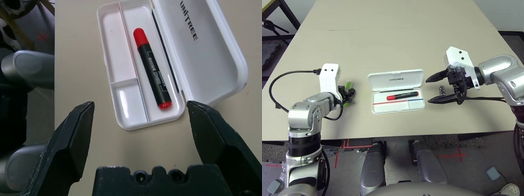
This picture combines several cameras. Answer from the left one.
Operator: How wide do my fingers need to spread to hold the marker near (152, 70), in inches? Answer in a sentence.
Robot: The estimated width of the marker near (152, 70) is 0.7 in.
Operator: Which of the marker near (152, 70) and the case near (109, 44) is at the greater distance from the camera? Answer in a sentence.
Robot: Measured from the camera, the farther of the marker near (152, 70) and the case near (109, 44) is the case.
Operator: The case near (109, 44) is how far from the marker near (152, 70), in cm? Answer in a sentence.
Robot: The distance separating the marker near (152, 70) and the case near (109, 44) is roughly 8.3 cm.
